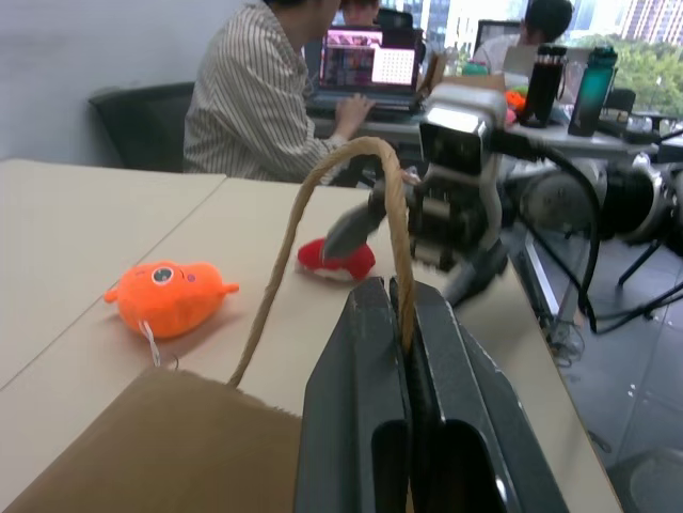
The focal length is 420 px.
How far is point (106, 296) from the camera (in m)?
0.36
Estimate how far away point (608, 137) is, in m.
1.06
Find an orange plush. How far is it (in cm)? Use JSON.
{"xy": [169, 296], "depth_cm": 35.0}
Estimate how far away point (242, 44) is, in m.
0.93
